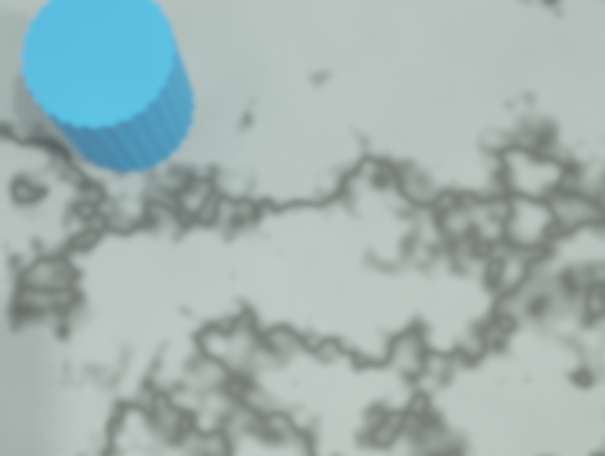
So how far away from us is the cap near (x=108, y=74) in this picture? About 16 cm.
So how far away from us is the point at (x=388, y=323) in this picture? About 18 cm.
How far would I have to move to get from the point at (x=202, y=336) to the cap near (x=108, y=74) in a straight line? About 5 cm.
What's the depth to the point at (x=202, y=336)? About 18 cm.
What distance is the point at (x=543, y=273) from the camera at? About 19 cm.
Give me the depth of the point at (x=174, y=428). About 18 cm.
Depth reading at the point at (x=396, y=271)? About 19 cm.
